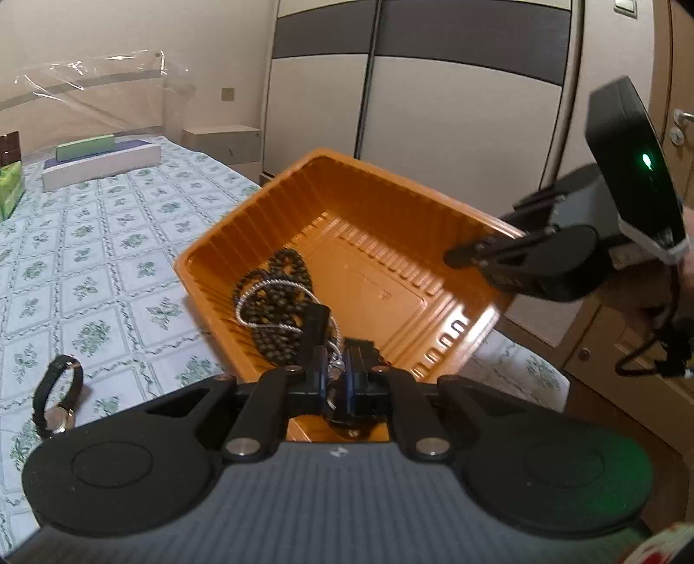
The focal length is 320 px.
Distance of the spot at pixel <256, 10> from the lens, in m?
1.469m.
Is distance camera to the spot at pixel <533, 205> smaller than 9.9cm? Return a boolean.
False
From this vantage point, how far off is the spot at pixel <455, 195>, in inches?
45.6in.
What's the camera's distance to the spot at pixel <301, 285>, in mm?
294mm.
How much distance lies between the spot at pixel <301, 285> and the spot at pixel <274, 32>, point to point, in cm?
204.9cm.
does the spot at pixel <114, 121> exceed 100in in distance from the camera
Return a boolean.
False
